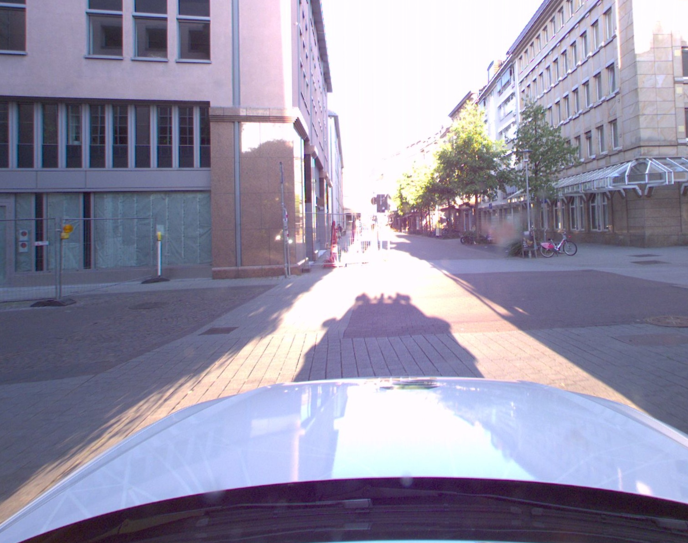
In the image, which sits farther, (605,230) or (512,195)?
(512,195)

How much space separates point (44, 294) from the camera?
42.4 feet

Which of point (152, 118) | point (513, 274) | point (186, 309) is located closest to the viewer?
point (186, 309)

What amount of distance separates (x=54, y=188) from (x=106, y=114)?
4.01 m

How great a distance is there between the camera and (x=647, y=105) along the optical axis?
748 inches

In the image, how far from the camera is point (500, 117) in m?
43.0

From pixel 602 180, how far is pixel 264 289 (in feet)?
58.8

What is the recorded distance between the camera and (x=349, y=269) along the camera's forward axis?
633 inches

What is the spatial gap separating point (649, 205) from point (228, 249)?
19.1 meters

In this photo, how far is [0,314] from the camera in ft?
34.2

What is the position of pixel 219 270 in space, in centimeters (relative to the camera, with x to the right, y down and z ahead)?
(-387, -11, 1468)

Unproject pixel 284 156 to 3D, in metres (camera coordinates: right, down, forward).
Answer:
(-1.93, -3.80, 14.64)

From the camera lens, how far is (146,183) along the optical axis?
14661 mm

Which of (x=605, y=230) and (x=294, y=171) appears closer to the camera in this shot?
(x=294, y=171)

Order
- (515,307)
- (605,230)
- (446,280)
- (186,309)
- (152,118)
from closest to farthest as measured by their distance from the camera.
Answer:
(515,307), (186,309), (446,280), (152,118), (605,230)

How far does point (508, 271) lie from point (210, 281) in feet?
30.2

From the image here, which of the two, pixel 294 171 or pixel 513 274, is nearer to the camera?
pixel 513 274

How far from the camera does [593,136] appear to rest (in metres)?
23.8

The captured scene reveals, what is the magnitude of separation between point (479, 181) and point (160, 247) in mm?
24752

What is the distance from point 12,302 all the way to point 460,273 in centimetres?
1195

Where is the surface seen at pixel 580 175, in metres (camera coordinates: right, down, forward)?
(14.43, -5.69, 25.04)

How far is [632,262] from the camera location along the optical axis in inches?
594

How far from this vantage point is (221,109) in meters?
14.1
